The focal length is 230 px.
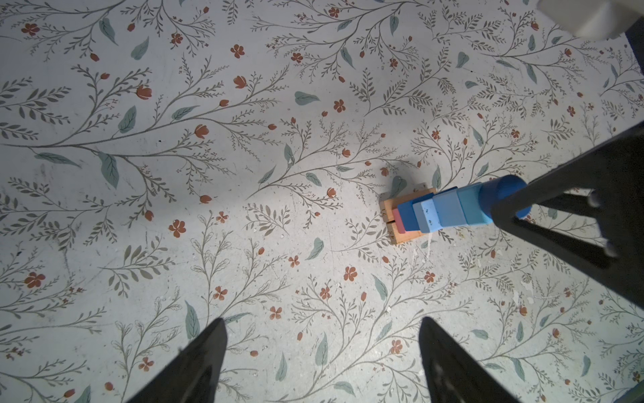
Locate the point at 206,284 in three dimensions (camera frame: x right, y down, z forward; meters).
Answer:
(-0.124, 0.082, 0.241)

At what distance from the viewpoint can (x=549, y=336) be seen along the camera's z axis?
307 millimetres

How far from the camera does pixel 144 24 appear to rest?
26.9 centimetres

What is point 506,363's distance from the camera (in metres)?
0.290

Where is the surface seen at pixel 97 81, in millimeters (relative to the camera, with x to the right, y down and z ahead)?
(-250, -124, 250)

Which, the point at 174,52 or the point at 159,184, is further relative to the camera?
the point at 174,52

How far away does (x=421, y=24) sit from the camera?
346 millimetres

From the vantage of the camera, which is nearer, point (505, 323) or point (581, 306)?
point (505, 323)

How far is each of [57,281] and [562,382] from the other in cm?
60.0

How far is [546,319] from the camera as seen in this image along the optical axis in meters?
0.310

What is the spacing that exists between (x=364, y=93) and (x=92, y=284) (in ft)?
1.207

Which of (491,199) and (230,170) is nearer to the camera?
(491,199)

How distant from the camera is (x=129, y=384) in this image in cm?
21.7

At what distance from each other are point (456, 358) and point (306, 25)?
366mm

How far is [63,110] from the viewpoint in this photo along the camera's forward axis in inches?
9.46

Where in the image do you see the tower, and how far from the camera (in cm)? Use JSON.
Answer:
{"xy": [435, 213], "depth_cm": 21.9}

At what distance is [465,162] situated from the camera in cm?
32.4

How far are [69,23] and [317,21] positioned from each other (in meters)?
0.286
